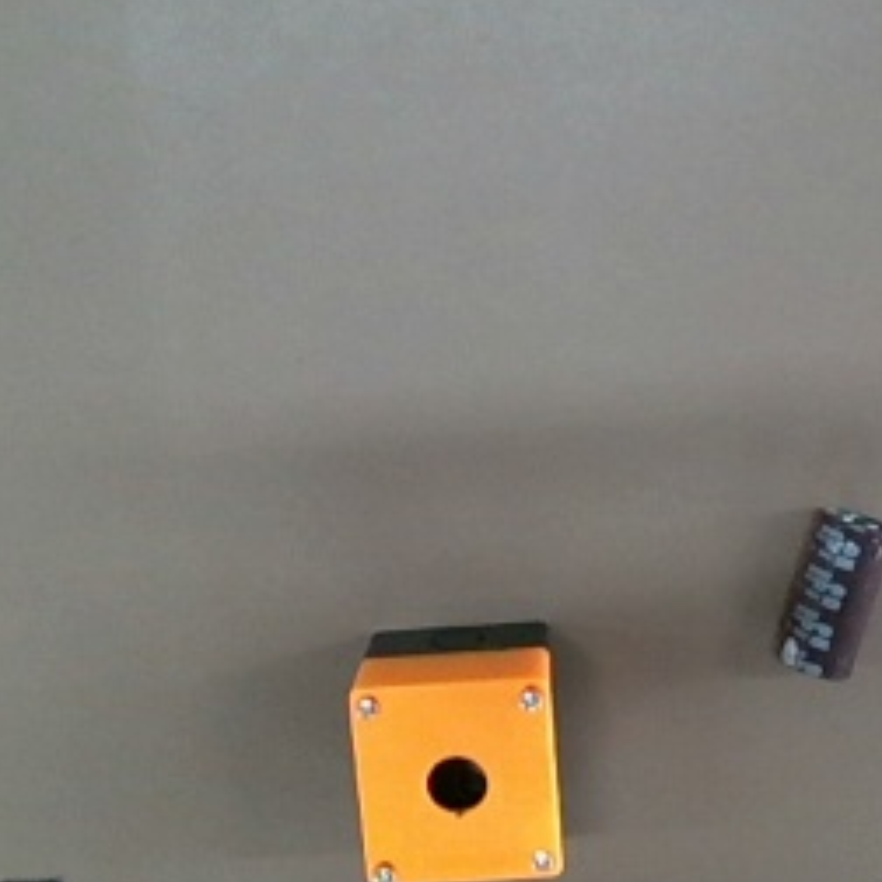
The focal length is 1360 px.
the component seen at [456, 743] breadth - 0.072 m.
